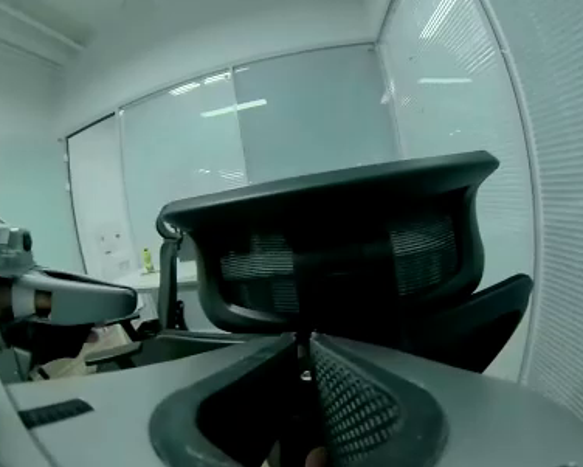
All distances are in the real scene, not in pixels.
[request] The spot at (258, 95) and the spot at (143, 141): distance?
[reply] 1.19 metres.
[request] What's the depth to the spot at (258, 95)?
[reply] 1.76 metres.
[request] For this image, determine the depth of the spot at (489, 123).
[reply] 0.70 metres.
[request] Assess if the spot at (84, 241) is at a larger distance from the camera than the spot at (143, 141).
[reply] Yes.
